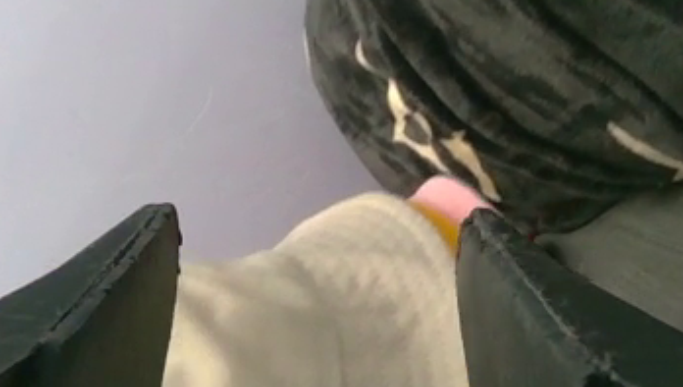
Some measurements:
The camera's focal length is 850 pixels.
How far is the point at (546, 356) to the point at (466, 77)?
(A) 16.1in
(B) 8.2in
(A)
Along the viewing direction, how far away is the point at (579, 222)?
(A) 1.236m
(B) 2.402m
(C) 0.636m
(C)
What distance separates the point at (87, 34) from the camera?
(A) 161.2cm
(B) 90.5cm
(B)
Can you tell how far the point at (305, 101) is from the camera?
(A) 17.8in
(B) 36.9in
(B)
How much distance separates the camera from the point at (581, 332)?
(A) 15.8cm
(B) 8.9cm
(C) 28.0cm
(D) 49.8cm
(B)
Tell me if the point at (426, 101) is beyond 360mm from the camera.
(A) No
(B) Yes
(B)
